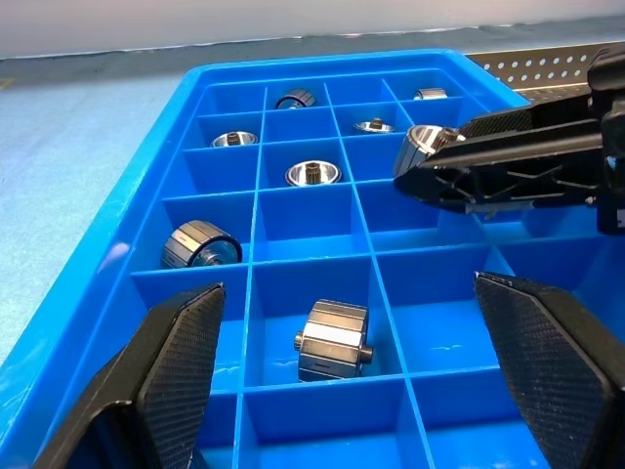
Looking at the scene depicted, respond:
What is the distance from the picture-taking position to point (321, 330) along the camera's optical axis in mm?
145

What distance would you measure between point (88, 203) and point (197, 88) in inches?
4.80

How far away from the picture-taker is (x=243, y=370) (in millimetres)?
128

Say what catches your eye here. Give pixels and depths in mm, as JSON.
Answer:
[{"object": "dark hexagonal roller", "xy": [334, 342], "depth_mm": 142}]

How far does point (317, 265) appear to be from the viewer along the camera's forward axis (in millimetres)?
165

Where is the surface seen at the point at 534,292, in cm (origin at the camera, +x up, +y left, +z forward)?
(-1.2, -4.6, 8.0)

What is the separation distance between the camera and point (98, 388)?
0.062m

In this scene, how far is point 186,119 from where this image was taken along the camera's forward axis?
25.8 centimetres

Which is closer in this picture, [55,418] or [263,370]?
[55,418]

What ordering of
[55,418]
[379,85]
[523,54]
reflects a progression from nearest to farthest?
[55,418] → [379,85] → [523,54]

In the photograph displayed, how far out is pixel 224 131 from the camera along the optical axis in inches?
11.13

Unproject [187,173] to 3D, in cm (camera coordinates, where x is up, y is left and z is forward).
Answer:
(4.0, 7.9, 23.9)

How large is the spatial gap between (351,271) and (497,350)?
0.080 m

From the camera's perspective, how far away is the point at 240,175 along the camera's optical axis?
9.90 inches

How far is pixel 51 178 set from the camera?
325 mm

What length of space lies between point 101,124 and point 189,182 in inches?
9.35

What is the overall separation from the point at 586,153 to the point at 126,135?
15.29 inches

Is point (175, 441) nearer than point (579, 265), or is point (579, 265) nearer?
point (175, 441)
